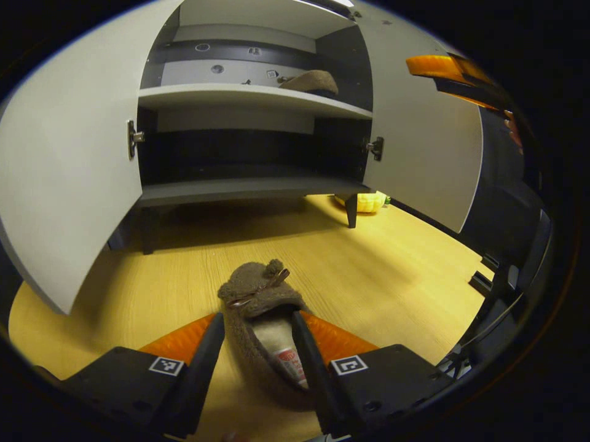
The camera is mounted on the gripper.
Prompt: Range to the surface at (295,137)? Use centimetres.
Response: Approximately 58.3 cm.

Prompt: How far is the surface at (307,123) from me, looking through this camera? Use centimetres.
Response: Estimated at 57.1 cm.

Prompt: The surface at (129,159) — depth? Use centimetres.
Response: Approximately 18.1 cm.

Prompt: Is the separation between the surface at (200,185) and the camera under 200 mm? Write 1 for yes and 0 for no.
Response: 0

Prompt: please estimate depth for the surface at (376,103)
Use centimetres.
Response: Approximately 34.2 cm.

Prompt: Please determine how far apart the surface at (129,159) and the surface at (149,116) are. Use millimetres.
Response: I'd say 244 mm.

